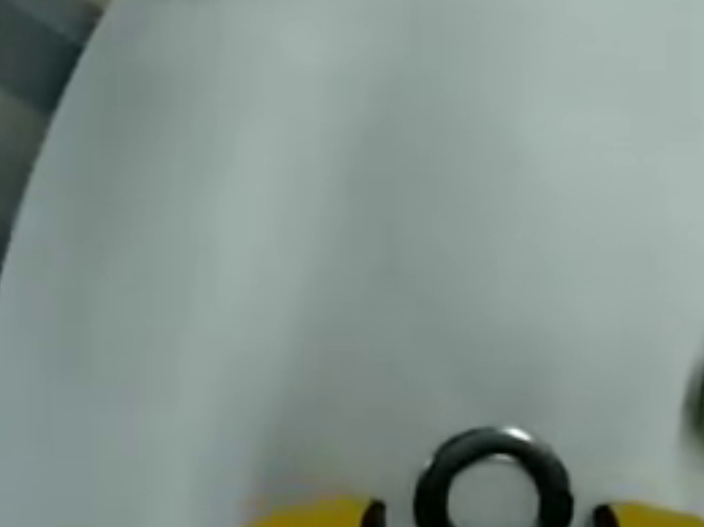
Prompt: Guess how far the spot at pixel <44, 99> is from the lens. Answer in a sentence.
Response: The distance from the camera to the spot at pixel <44, 99> comes out to 20 centimeters.

Prompt: If you stretched a string from the spot at pixel <395, 389> straight to the spot at pixel <123, 346>, how long would it be? Answer in a sentence.
Response: The vector from the spot at pixel <395, 389> to the spot at pixel <123, 346> has a length of 8 centimeters.

Prompt: The spot at pixel <580, 495> closer than the spot at pixel <110, 248>? Write 1 for yes and 0 for no.
Response: 1

Prompt: Taking 9 centimeters as the threshold, is the spot at pixel <115, 433> beyond it from the camera? Write 1 for yes and 0 for no.
Response: 1

Prompt: Identify the one closer to the camera: the spot at pixel <395, 389> or the spot at pixel <123, 346>. Answer in a sentence.
Response: For the spot at pixel <395, 389> versus the spot at pixel <123, 346>, closer to the camera is the spot at pixel <395, 389>.

